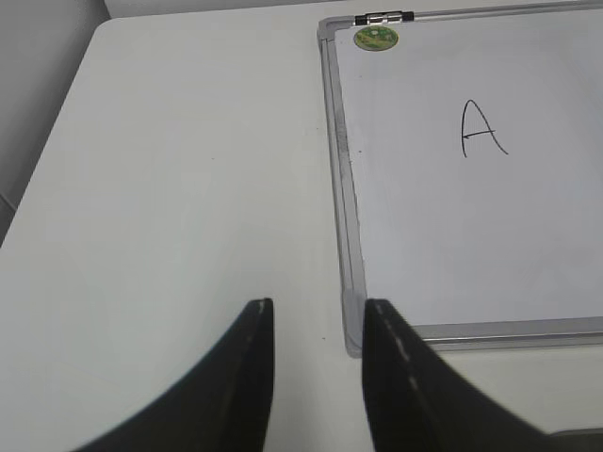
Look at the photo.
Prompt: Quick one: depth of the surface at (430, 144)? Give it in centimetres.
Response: 45.6

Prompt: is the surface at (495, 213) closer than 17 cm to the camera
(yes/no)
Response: No

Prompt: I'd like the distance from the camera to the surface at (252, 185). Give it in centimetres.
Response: 44.4

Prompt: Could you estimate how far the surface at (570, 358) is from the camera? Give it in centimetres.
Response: 32.9

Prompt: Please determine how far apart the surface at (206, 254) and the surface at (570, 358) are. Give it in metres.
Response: 0.288

